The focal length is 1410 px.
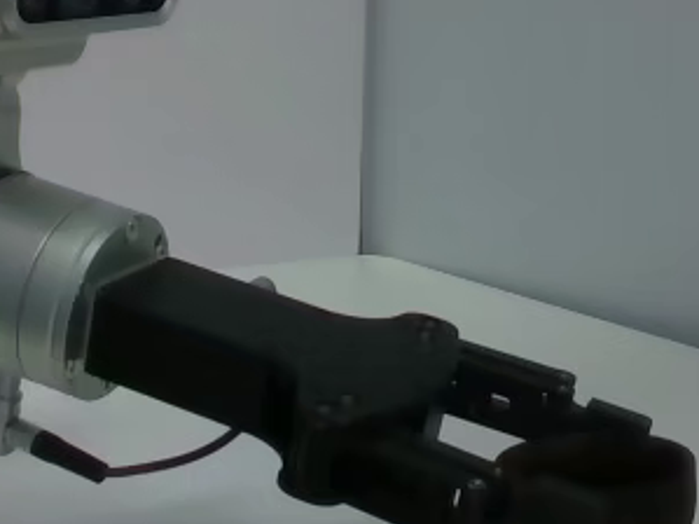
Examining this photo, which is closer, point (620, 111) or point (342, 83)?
point (620, 111)

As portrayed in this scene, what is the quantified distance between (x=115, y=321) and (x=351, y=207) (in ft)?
1.993

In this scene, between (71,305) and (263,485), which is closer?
(71,305)

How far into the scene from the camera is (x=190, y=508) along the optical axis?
1.683ft

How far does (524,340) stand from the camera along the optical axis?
0.775m

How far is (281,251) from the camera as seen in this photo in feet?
3.206

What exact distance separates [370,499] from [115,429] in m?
0.262

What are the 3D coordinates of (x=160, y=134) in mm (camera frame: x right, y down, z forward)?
(-121, -82, 908)

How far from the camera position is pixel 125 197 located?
35.59 inches

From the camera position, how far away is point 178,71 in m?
0.907

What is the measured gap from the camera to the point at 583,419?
399 mm

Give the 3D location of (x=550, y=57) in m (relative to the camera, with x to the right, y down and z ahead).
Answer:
(0.120, -0.122, 0.845)

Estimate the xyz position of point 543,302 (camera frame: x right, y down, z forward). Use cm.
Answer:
(12.0, 2.5, 87.0)

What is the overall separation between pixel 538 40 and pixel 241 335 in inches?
20.04

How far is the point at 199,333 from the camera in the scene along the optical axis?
0.389 meters

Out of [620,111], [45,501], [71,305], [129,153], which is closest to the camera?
[71,305]

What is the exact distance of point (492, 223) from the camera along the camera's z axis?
910mm

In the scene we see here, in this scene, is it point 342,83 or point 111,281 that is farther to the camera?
point 342,83

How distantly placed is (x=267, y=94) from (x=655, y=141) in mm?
278

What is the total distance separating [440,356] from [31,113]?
518 mm

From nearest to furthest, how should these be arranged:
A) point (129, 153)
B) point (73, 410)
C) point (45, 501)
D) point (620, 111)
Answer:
point (45, 501)
point (73, 410)
point (620, 111)
point (129, 153)

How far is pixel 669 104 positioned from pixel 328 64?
27.3 cm

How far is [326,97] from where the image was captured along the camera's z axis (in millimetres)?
972
